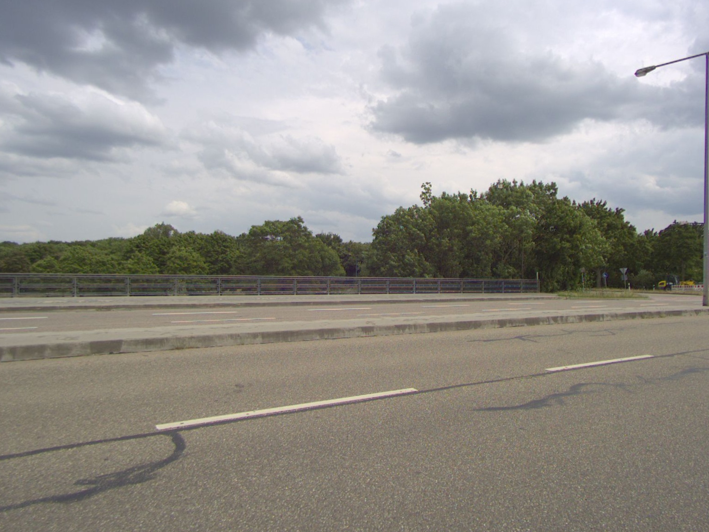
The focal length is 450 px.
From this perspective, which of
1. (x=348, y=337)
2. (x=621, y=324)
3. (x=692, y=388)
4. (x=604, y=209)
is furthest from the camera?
(x=604, y=209)

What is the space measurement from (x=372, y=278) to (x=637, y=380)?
3002 cm

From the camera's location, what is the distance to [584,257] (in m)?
49.7

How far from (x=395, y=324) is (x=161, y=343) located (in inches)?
189

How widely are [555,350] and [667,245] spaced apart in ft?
292

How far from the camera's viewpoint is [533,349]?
27.4ft

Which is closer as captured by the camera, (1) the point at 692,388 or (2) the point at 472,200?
(1) the point at 692,388

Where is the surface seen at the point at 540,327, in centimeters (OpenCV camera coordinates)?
(454, 144, 1128)

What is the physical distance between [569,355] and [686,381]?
5.98 ft

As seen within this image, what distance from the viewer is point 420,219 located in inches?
1481

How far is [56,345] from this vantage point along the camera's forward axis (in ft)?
21.6

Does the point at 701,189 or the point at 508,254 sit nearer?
the point at 701,189

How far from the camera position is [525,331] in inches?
408

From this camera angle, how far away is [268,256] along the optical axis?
244 ft

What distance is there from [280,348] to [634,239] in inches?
3247

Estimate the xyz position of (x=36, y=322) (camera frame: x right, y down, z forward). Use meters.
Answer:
(-8.29, 1.41, 11.56)

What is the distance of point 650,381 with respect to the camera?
6.30m

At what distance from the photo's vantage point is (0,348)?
6.24m

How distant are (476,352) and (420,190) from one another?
53108mm

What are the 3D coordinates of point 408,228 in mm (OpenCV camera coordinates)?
(3983, -2700, 34030)

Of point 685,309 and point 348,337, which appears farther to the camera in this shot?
point 685,309

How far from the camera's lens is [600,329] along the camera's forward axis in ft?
37.4

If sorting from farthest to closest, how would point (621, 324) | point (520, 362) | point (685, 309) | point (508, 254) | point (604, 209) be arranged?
point (604, 209) → point (508, 254) → point (685, 309) → point (621, 324) → point (520, 362)
